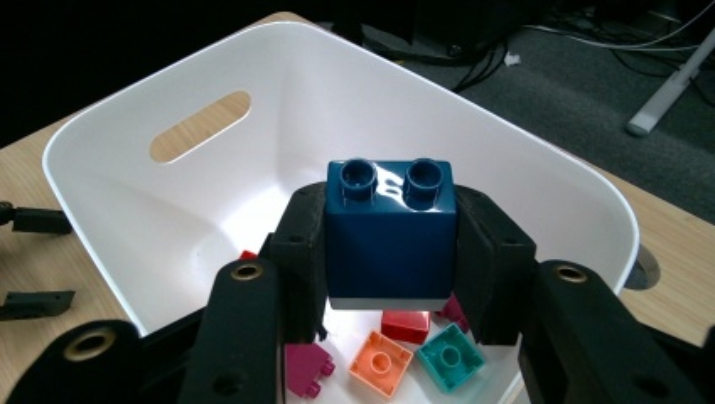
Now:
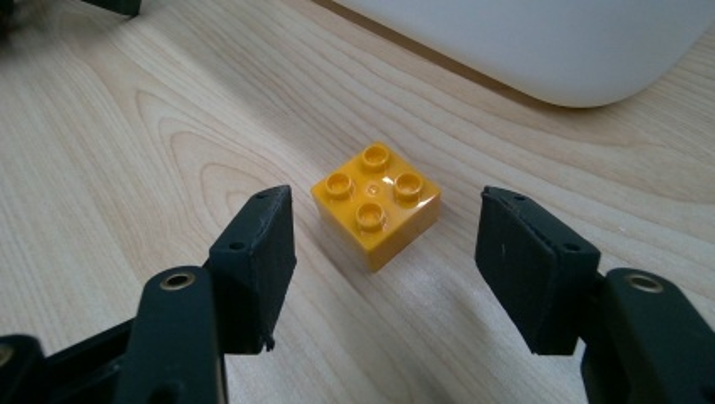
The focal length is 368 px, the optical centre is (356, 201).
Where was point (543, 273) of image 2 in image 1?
on the gripper
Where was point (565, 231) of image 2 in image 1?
on the gripper
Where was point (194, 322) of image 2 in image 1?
on the gripper
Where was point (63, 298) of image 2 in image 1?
out of view
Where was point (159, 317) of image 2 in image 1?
on the gripper
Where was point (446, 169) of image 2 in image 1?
out of view
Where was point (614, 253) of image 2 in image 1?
out of view
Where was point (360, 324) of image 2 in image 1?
out of view
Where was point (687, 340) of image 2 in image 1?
on the gripper
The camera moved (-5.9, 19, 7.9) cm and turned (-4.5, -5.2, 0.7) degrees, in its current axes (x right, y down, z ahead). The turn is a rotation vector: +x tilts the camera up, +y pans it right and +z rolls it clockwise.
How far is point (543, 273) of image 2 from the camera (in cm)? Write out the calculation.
Match in image 1: it moves with the camera, so can't triangulate
Estimated depth ≈ 7.2 cm
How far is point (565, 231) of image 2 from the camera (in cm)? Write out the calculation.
Match in image 1: it moves with the camera, so can't triangulate
Estimated depth ≈ 7.5 cm
